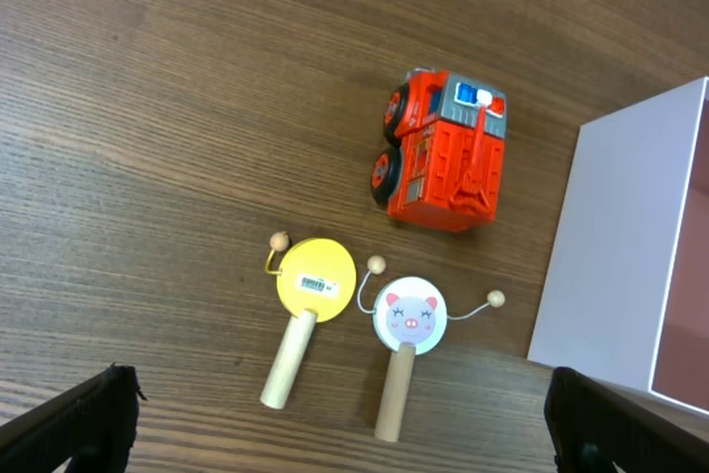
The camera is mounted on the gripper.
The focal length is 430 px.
> How far forward is the small white sticker at pixel 314,281, measured from the fingertips along where the gripper points?
(a) 5 cm
(b) 14 cm
(c) 8 cm
b
> From the tips of the fingers, how far is it to the pig drum at pixel 410,315?
(a) 12 cm
(b) 18 cm
(c) 7 cm
(d) 29 cm
b
> Along the direction of approach, how far does the red truck at pixel 445,151 lie ahead of the tips?
(a) 35 cm
(b) 15 cm
(c) 10 cm
(d) 23 cm
b
> Would you say the small white sticker at pixel 314,281 is left or right of the gripper?
(a) left
(b) right
a
> Estimate the left/right move needed to align the gripper with the red truck at pixel 445,151.
(a) left: 5 cm
(b) right: 5 cm
b
